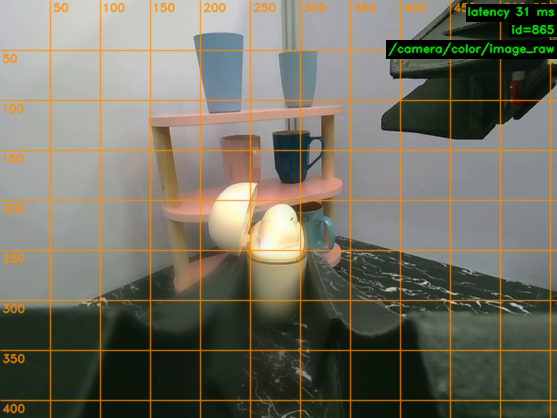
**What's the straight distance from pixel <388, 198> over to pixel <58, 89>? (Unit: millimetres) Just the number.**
773

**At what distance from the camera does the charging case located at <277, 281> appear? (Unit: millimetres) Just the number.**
117

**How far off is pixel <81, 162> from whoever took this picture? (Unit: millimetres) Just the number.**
642

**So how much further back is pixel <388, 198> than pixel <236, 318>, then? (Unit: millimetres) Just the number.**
814

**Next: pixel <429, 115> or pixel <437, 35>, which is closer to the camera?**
pixel <437, 35>

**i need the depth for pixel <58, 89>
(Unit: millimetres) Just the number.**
590

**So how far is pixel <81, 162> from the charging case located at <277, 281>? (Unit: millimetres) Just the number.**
658

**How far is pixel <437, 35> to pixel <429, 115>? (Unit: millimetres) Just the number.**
86

